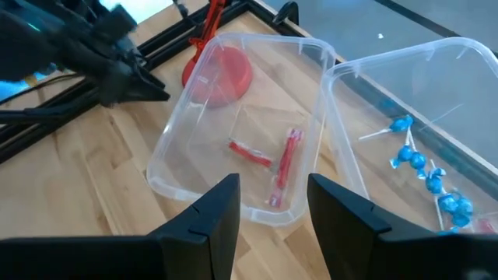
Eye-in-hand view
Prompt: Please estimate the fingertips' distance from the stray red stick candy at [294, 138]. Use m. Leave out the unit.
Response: 0.347

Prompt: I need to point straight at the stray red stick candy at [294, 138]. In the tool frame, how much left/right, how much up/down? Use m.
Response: 0.060 to the right, then 0.100 down

